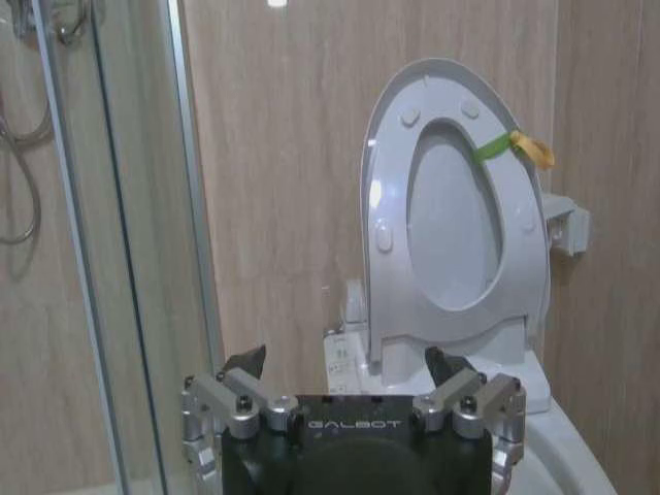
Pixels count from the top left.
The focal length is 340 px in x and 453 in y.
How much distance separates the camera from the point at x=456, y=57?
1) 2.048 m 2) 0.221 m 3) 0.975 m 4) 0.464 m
3
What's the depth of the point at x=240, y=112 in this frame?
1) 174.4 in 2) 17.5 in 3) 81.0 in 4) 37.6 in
4
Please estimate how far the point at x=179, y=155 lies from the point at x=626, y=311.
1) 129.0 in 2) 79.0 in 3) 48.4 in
3
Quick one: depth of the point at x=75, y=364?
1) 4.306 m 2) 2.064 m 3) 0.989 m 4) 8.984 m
3
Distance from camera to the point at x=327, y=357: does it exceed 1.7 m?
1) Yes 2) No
2
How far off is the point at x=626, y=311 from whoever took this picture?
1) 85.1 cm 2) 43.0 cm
1
